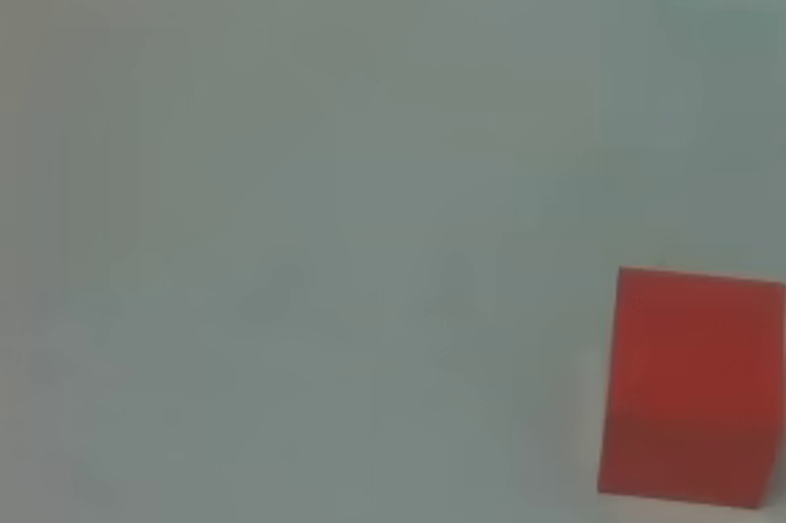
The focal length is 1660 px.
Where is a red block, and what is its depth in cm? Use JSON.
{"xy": [696, 354], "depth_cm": 38.2}
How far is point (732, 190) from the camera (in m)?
0.469
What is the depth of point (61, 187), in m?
0.463
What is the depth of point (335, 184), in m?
0.466
